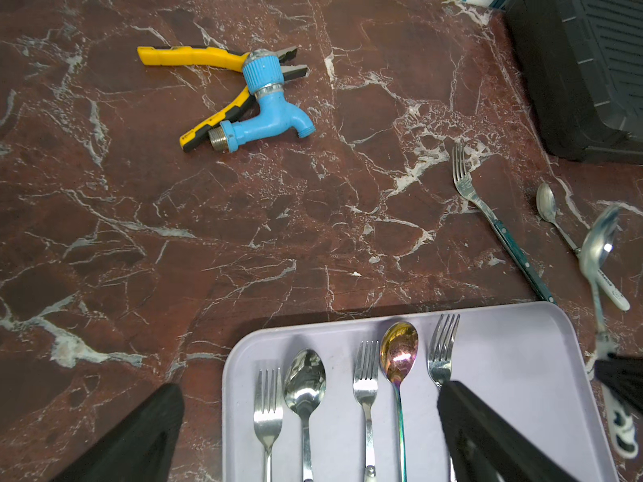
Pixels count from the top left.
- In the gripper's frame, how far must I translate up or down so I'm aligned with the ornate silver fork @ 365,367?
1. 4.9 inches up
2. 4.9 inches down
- 2
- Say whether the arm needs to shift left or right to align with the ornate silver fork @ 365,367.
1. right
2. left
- 1
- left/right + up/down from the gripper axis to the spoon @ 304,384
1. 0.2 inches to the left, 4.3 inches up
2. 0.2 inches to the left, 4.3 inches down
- 2
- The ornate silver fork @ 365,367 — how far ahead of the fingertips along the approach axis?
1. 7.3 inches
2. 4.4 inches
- 2
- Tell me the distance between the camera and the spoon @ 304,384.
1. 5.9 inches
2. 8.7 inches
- 2
